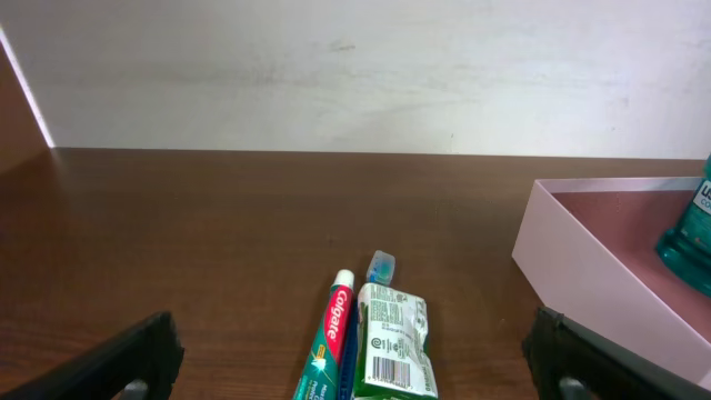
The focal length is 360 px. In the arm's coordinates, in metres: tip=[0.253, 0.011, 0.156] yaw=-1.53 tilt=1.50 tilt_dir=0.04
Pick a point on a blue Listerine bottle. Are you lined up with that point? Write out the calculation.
Blue Listerine bottle: pixel (684, 243)
Where the gripper would land if lowered vertically: below the picture
Error right in the picture ≈ 0.322 m
Error up in the picture ≈ 0.217 m
Picture right, in the arm's axes = (cos(yaw), sin(yaw)) = (cos(-1.53), sin(-1.53)) = (0.041, -0.999)
Picture up, in the arm's axes = (-sin(yaw), cos(yaw)) = (0.999, 0.041)
Move = error right × picture right + error up × picture up = 0.322 × (0.041, -0.999) + 0.217 × (0.999, 0.041) = (0.230, -0.313) m
Target = tip + move = (0.253, 0.011) + (0.230, -0.313) = (0.483, -0.302) m
Distance to move = √(0.230² + (-0.313)²) = 0.388 m
Lined up (within 0.02 m)? 0.388 ≥ 0.02, so no
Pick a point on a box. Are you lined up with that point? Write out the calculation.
Box: pixel (596, 222)
Where the gripper would land if lowered vertically: below the picture
Error right in the picture ≈ 0.247 m
Error up in the picture ≈ 0.243 m
Picture right, in the arm's axes = (cos(yaw), sin(yaw)) = (cos(-1.53), sin(-1.53)) = (0.041, -0.999)
Picture up, in the arm's axes = (-sin(yaw), cos(yaw)) = (0.999, 0.041)
Move = error right × picture right + error up × picture up = 0.247 × (0.041, -0.999) + 0.243 × (0.999, 0.041) = (0.253, -0.237) m
Target = tip + move = (0.253, 0.011) + (0.253, -0.237) = (0.506, -0.226) m
Distance to move = √(0.253² + (-0.237)²) = 0.347 m
Lined up (within 0.02 m)? 0.347 ≥ 0.02, so no
